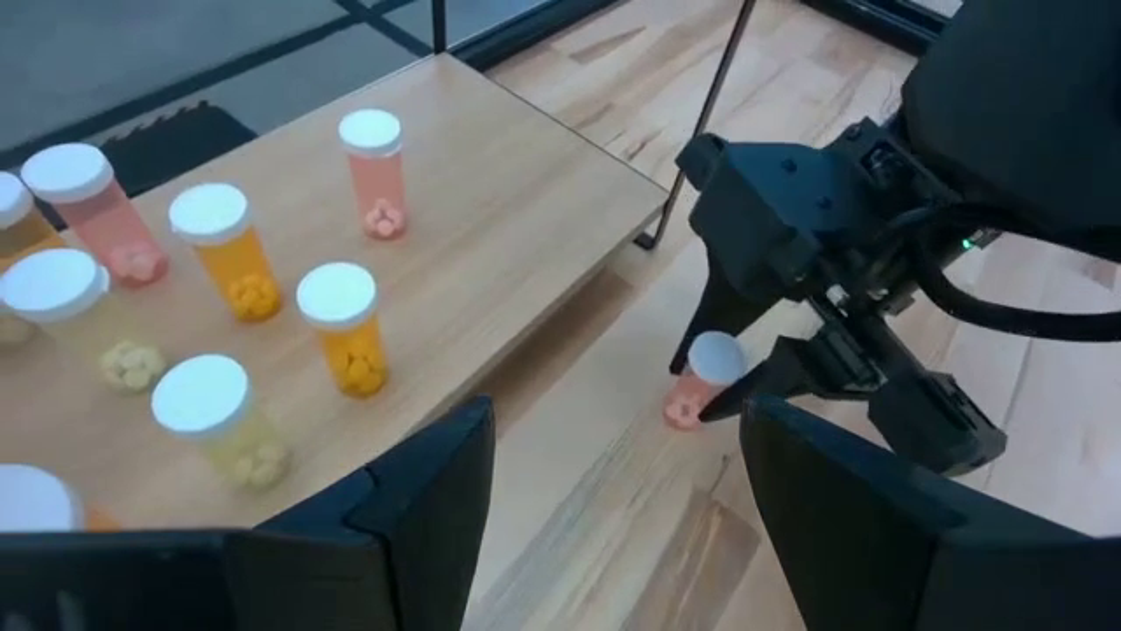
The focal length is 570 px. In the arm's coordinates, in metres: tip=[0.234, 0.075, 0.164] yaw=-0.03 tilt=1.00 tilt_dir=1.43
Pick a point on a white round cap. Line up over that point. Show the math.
White round cap: pixel (337, 291)
Going straight down, the gripper lands at: (522, 600)
Offset right in the picture ≈ -0.080 m
Offset up in the picture ≈ 0.076 m
Picture right, in the arm's axes = (cos(yaw), sin(yaw)) = (cos(-0.03), sin(-0.03)) = (1.000, -0.030)
Picture up, in the arm's axes = (-sin(yaw), cos(yaw)) = (0.030, 1.000)
Move = offset right · picture right + offset up · picture up = -0.080 · (1.000, -0.030) + 0.076 · (0.030, 1.000) = (-0.078, 0.078) m
Goal = tip + move = (0.234, 0.075) + (-0.078, 0.078) = (0.156, 0.153) m
Distance to move = √((-0.078)² + 0.078²) = 0.110 m
Already lined up (within 0.02 m)? 0.110 ≥ 0.02, so no
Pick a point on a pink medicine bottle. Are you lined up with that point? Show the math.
Pink medicine bottle: pixel (67, 172)
Going straight down, the gripper lands at: (522, 600)
Offset right in the picture ≈ -0.192 m
Offset up in the picture ≈ 0.122 m
Picture right, in the arm's axes = (cos(yaw), sin(yaw)) = (cos(-0.03), sin(-0.03)) = (1.000, -0.030)
Picture up, in the arm's axes = (-sin(yaw), cos(yaw)) = (0.030, 1.000)
Move = offset right · picture right + offset up · picture up = -0.192 · (1.000, -0.030) + 0.122 · (0.030, 1.000) = (-0.188, 0.128) m
Goal = tip + move = (0.234, 0.075) + (-0.188, 0.128) = (0.046, 0.203) m
Distance to move = √((-0.188)² + 0.128²) = 0.227 m
Lined up (within 0.02 m)? 0.227 ≥ 0.02, so no
